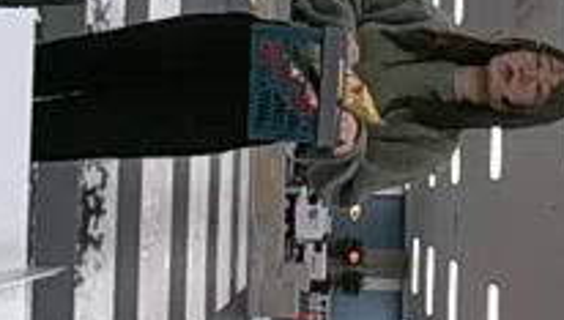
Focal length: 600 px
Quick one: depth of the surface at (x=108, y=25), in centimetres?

approx. 267.3 centimetres

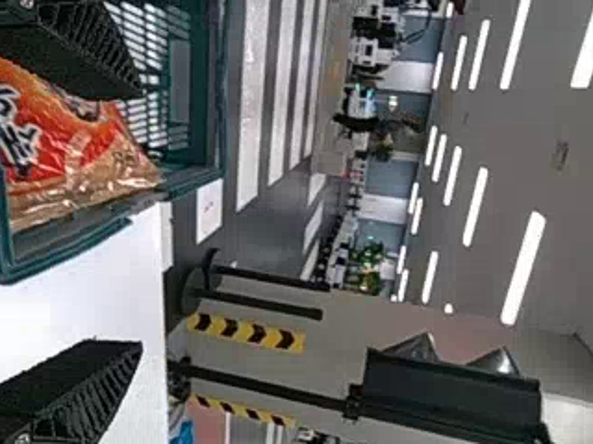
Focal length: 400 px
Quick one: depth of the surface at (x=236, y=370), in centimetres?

approx. 270.6 centimetres

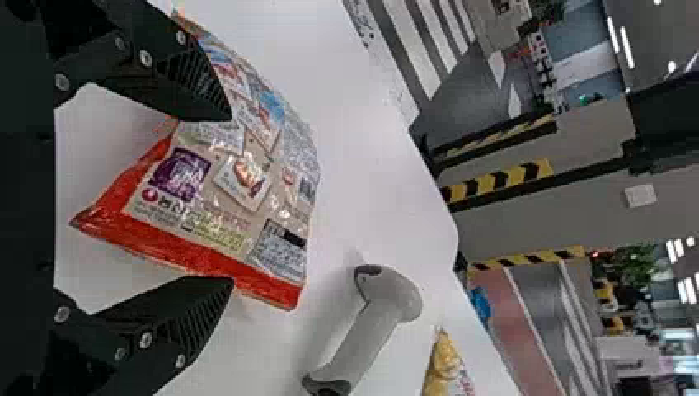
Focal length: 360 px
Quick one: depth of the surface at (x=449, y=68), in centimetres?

approx. 390.6 centimetres

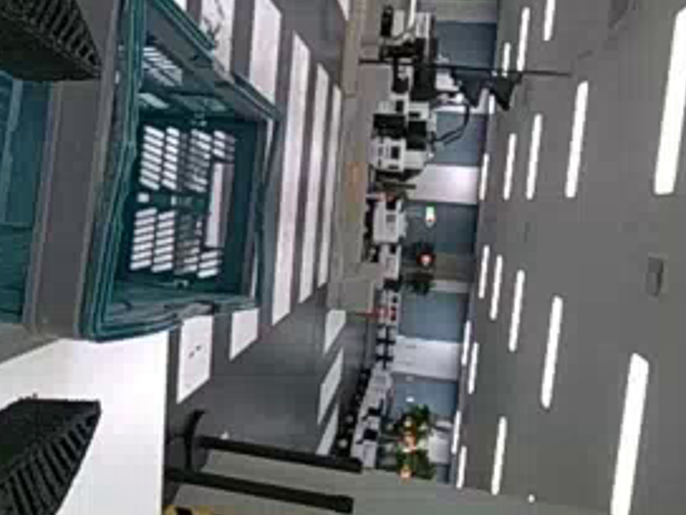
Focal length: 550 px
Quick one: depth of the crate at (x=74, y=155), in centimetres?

approx. 27.1 centimetres

